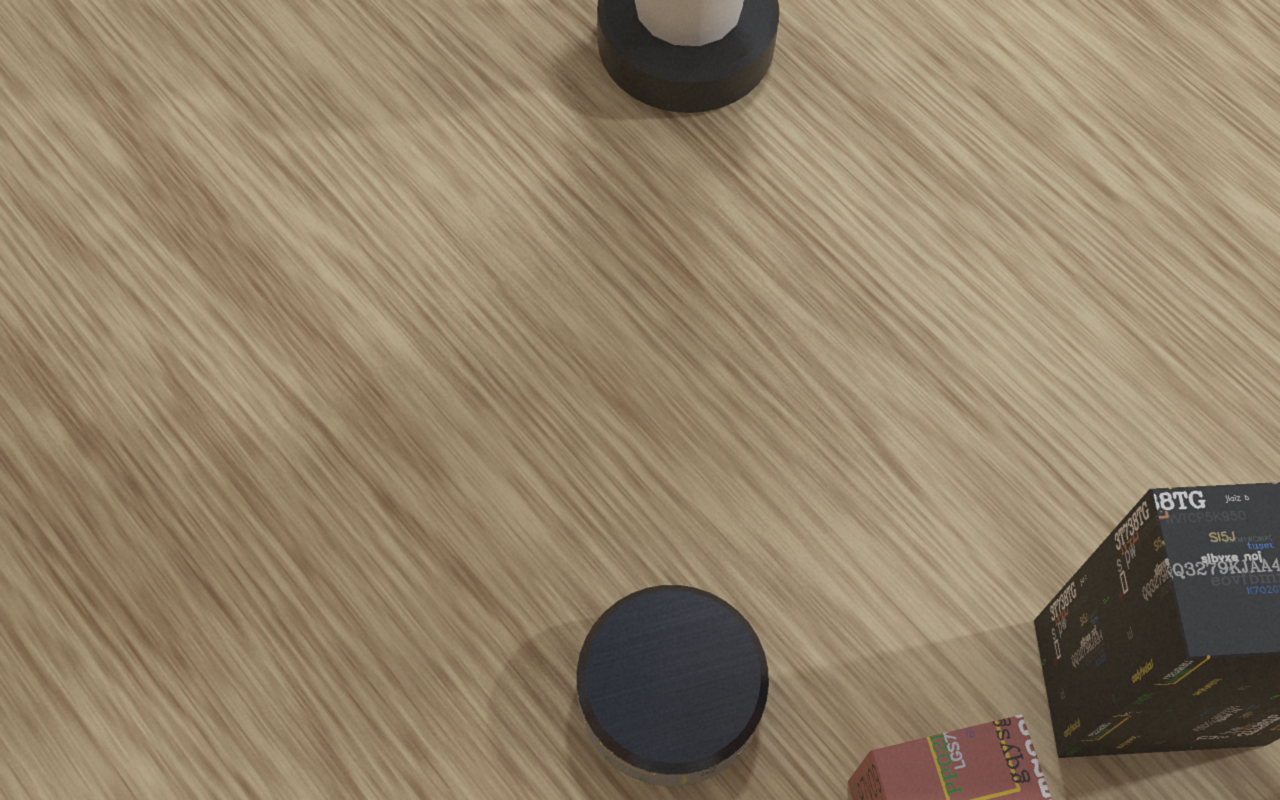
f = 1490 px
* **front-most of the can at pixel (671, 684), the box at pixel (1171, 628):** The box.
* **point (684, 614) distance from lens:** 26.1 inches.
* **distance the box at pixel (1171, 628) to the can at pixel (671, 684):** 8.5 inches.
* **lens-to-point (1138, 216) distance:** 31.4 inches.
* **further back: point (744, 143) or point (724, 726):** Point (744, 143).
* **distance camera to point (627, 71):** 31.7 inches.
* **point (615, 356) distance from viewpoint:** 29.8 inches.
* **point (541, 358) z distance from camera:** 29.8 inches.
